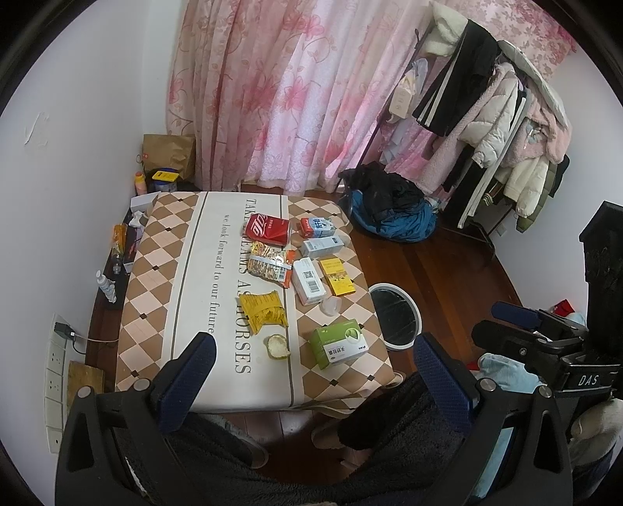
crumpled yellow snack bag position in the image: (264, 311)
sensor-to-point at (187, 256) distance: 490mm.
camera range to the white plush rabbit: Can't see any white plush rabbit.
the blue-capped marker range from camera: Can't see any blue-capped marker.
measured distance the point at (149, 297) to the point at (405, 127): 1316mm.
